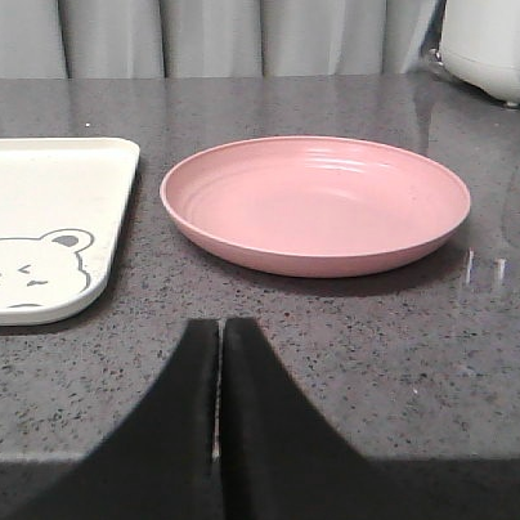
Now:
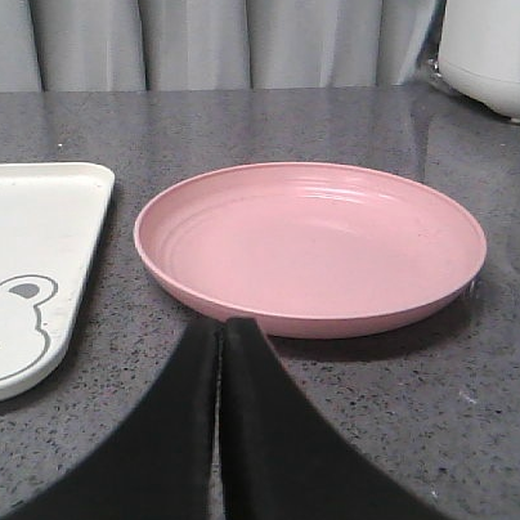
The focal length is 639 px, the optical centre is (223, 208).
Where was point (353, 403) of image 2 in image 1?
[350, 327]
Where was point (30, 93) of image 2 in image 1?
[57, 79]
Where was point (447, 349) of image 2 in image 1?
[433, 288]
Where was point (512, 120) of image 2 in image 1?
[508, 104]
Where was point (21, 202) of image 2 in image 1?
[56, 172]
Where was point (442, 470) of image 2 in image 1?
[423, 375]
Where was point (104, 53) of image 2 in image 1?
[126, 43]
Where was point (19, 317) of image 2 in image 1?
[63, 260]
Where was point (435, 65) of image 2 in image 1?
[437, 54]
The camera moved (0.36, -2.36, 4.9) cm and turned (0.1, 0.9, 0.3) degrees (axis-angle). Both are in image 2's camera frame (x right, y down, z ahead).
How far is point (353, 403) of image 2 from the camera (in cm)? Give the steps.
Same point in image 1: (350, 327)
Lens distortion: small
Corrected for the turn = (350, 327) rotated by (-0.1, -0.9, -0.3) degrees = (340, 327)
Parallax in y = 327 − 403 = -76 px
Pixels from centre = 327 − 208 = 119 px
Depth = (focal length × move down − pixels from centre × move ahead) ÷ parallax = (639 × (-2.36) − 119 × 4.9) ÷ (-76) = (-1508.04 − 583.1) ÷ (-76) = -2091.14 ÷ (-76) = 27.5 cm
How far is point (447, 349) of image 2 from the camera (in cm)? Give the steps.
Same point in image 1: (433, 288)
Lens distortion: small
Corrected for the turn = (433, 288) rotated by (-0.1, -0.9, -0.3) degrees = (422, 288)
Parallax in y = 288 − 349 = -61 px
Pixels from centre = 288 − 208 = 80 px
Depth = (focal length × move down − pixels from centre × move ahead) ÷ parallax = (639 × (-2.36) − 80 × 4.9) ÷ (-61) = (-1508.04 − 392) ÷ (-61) = -1900.04 ÷ (-61) = 31.1 cm
